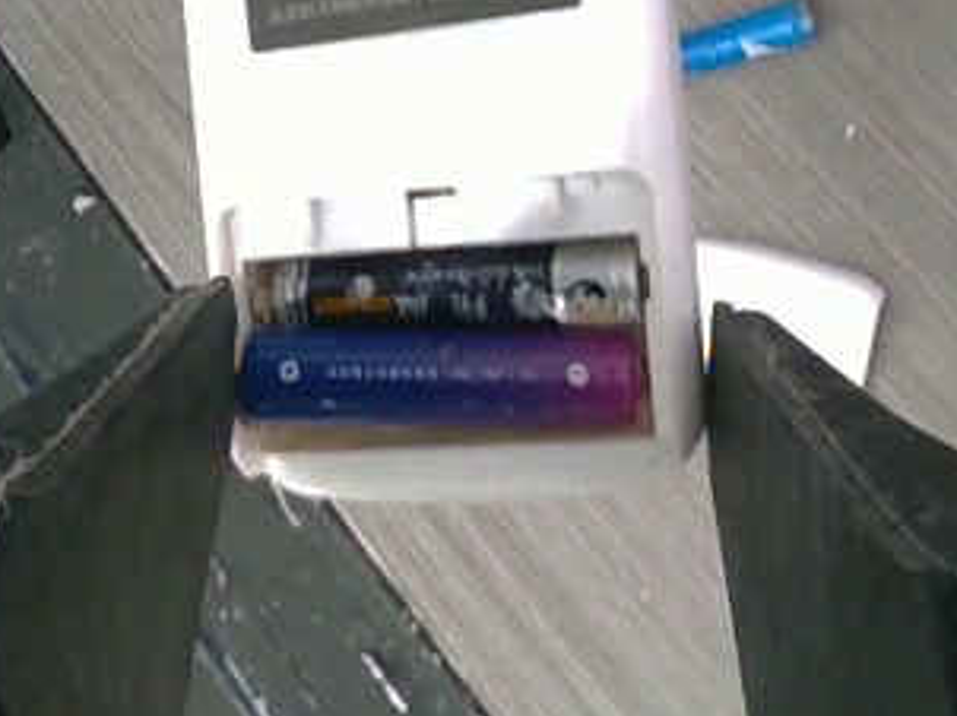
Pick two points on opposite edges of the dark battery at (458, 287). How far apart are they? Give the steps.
Physical size ≈ 4.2 cm
Endpoints: (251, 294), (640, 281)
Size in pixels = √((640 - 251)² + (294 - 281)²) = 389 px
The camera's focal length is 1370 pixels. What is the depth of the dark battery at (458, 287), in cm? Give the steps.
Depth = focal length × physical size / size in pixels = 1370 × 4.2 / 389 = 14.8 cm
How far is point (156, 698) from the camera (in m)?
0.113
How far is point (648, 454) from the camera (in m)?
0.140
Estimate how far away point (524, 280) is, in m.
0.142
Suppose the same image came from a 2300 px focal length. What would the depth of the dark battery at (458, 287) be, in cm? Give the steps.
Depth = focal length × physical size / size in pixels = 2300 × 4.2 / 389 = 24.8 cm
